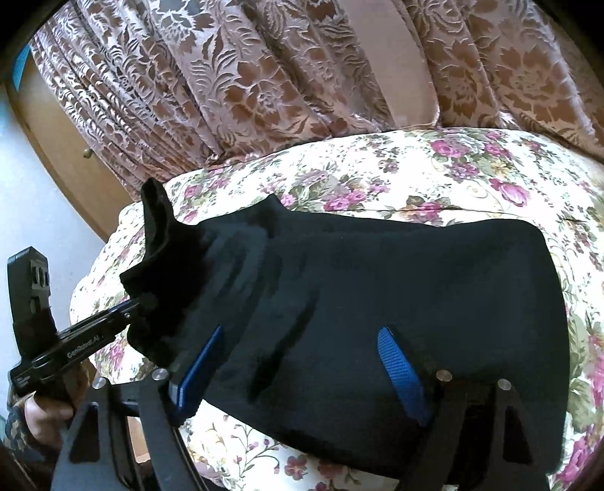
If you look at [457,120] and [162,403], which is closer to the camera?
[162,403]

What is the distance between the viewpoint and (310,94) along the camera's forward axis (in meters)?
0.412

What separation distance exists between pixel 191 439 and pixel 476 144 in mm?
568

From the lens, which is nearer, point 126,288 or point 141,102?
point 126,288

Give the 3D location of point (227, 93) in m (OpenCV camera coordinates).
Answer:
(-0.163, -0.381, 0.400)

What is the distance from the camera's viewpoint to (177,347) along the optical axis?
0.697 feet

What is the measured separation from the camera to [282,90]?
1.286ft

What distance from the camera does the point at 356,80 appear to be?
38.3cm

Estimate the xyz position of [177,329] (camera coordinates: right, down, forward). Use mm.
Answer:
(-136, 74, 224)

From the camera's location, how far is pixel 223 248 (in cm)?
25.9

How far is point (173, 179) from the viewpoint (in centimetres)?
68.2

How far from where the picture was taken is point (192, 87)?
399mm

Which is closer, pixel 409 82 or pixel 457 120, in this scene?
pixel 409 82

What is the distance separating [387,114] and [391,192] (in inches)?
11.19

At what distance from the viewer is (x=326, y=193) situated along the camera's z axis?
322 mm

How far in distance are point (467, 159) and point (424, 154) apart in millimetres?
74

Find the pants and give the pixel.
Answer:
(378, 302)

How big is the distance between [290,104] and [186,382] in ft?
1.723
